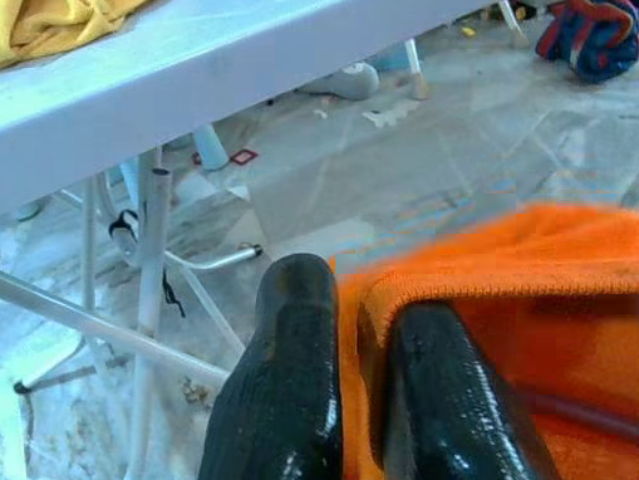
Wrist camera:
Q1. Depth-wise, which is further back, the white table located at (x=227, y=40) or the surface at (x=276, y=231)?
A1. The surface at (x=276, y=231).

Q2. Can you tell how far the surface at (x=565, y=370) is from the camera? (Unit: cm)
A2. 9.5cm.

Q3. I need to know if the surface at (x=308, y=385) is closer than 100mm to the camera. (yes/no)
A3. Yes.

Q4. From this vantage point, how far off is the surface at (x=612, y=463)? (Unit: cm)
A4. 9.2cm.

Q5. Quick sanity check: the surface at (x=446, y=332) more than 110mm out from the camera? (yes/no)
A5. No.

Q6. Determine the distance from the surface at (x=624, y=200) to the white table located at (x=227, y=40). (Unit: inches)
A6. 47.2in.

